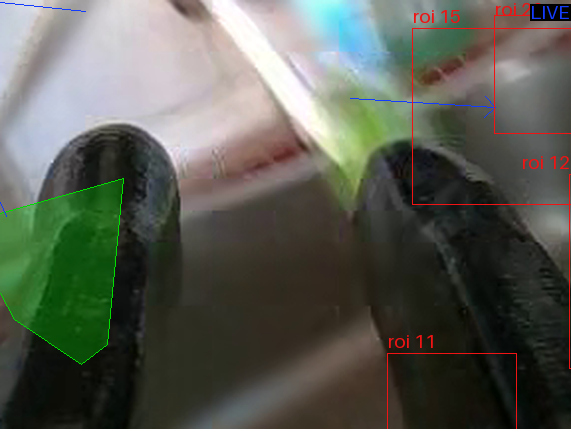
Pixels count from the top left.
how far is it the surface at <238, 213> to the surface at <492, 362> Around 447 mm
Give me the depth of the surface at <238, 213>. Around 509 mm
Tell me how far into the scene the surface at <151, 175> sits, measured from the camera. Around 92 mm
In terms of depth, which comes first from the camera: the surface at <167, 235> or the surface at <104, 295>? The surface at <104, 295>
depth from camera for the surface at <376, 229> Around 95 mm
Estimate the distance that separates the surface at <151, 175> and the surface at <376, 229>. Around 27 mm
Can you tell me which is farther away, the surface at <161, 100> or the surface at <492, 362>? The surface at <161, 100>
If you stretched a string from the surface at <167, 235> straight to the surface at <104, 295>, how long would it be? Around 21 mm
